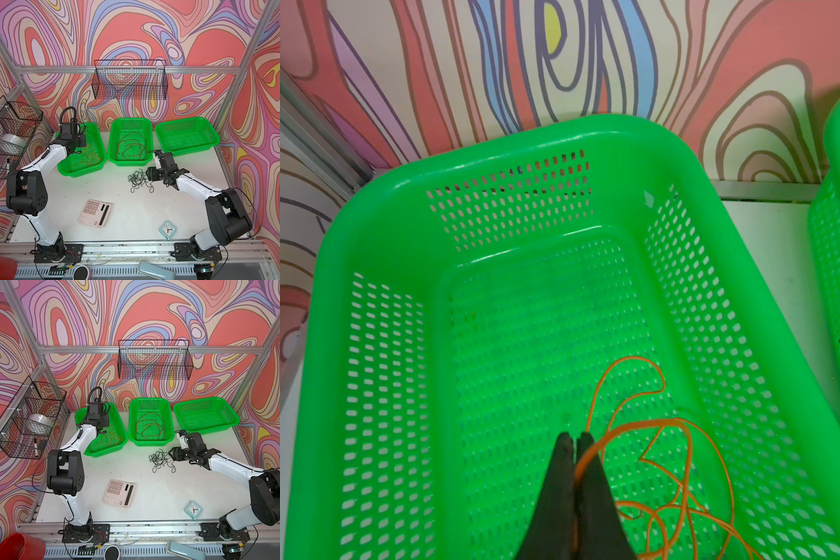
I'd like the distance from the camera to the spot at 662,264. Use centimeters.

25.6cm.

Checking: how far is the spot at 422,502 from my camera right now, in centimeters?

21.8cm.

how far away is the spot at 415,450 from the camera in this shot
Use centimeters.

22.8cm.

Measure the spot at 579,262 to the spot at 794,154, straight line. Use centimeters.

23.3cm.

